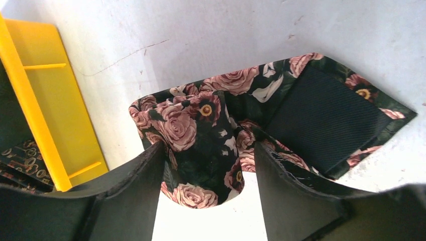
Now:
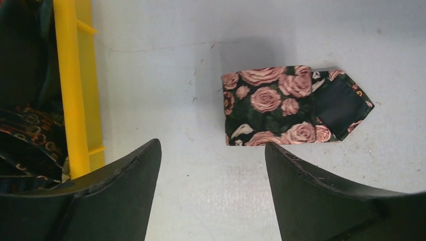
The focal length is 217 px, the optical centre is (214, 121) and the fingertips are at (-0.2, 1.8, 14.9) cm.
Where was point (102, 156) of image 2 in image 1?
[103, 167]
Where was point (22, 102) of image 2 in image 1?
[26, 139]
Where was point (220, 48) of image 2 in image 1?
[152, 53]
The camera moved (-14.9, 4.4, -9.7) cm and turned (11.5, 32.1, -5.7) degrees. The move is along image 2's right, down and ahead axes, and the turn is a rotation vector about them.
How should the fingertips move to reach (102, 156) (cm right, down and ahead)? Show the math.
Match in image 1: (103, 167)
Lens distortion: small
With the camera's turn undone = (103, 167) rotated by (-11.5, -32.1, 5.7) degrees = (-195, 244)
Parallax in x = -195 - 102 = -297 px
Pixels from centre = -195 - 214 = -409 px
Depth = (focal length · move right - pixels from centre · move ahead) / parallax = (217 · (-14.9) - (-409) · (-9.7)) / (-297) = (-3233.3 - 3967.3) / (-297) = -7200.6 / (-297) = 24.2 cm
Right of the camera = (x - centre x) · depth / focal length = (102 - 214) · 24.2 / 217 = -12.5 cm
Down from the camera = (y - centre y) · depth / focal length = (156 - 121) · 24.2 / 217 = 3.9 cm
From the fingertips = (right, down, depth) - fingertips = (-12.5, 3.9, 24.2) - (-0.2, 1.8, 14.9) = (-12.3, 2.1, 9.3) cm
If I closed now, would that point be between the fingertips? no
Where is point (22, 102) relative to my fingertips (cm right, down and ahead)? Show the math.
Match in image 1: (26, 139)
Lens distortion: small
With the camera's turn undone = (26, 139) rotated by (-11.5, -32.1, 5.7) degrees = (-547, 189)
Parallax in x = -547 - 22 = -569 px
Pixels from centre = -547 - 214 = -761 px
Depth = (focal length · move right - pixels from centre · move ahead) / parallax = (217 · (-14.9) - (-761) · (-9.7)) / (-569) = (-3233.3 - 7381.7) / (-569) = -10615 / (-569) = 18.7 cm
Right of the camera ≈ -16.8 cm
Down from the camera ≈ -1.6 cm
From the fingertips = (right, down, depth) - fingertips = (-16.8, -1.6, 18.7) - (-0.2, 1.8, 14.9) = (-16.6, -3.4, 3.8) cm
If I closed now, would that point be between the fingertips? no
